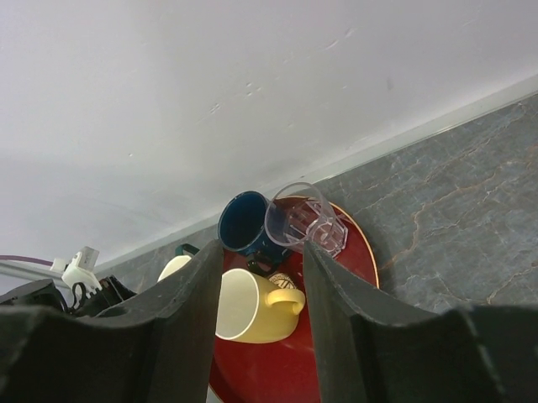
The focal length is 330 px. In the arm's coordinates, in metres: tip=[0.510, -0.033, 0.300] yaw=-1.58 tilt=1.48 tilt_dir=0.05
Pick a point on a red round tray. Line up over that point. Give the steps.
Red round tray: at (270, 373)
Going straight down, the gripper lands at: (422, 344)
Gap right in the image: about -0.195 m
Gap up in the image: about -0.012 m
Image right, in the arm's axes = (cos(yaw), sin(yaw)) = (cos(-1.58), sin(-1.58)) = (-0.009, -1.000)
Image up, in the arm's axes = (-sin(yaw), cos(yaw)) = (1.000, -0.009)
Move = gap right * image right + gap up * image up = -0.195 * (-0.009, -1.000) + (-0.012) * (1.000, -0.009) = (-0.010, 0.195) m
Goal = tip + move = (0.510, -0.033) + (-0.010, 0.195) = (0.500, 0.162) m
Length of the move = sqrt((-0.010)^2 + 0.195^2) = 0.195 m
Lined up already (within 0.02 m)? 0.195 >= 0.02, so no
